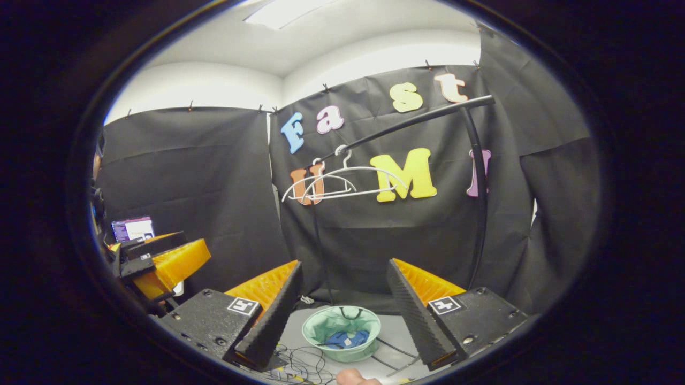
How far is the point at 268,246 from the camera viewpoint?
3.929 feet

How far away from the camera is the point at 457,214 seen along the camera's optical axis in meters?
0.851

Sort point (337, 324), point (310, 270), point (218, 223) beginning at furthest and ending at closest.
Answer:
point (310, 270) → point (218, 223) → point (337, 324)

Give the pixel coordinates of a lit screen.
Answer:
(133, 229)

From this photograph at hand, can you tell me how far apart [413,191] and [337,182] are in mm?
486

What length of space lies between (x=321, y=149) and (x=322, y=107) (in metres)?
0.375

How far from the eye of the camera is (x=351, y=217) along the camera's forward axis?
110.8 cm

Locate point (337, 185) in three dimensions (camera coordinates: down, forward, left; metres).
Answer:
(-0.085, 1.111, 0.040)

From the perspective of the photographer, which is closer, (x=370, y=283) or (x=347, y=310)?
(x=347, y=310)

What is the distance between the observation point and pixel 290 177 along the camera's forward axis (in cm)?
125.6

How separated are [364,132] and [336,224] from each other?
2.367 ft

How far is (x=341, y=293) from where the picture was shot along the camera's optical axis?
1234 mm

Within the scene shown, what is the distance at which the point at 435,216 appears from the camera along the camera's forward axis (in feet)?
2.975

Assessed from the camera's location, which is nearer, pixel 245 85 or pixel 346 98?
pixel 346 98

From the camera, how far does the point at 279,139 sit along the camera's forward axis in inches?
48.61

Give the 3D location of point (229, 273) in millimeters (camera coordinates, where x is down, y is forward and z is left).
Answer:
(730, 1046, 961)

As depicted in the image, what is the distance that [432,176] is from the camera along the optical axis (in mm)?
885

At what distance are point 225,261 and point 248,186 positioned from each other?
0.716 meters

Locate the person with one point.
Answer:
[352, 376]
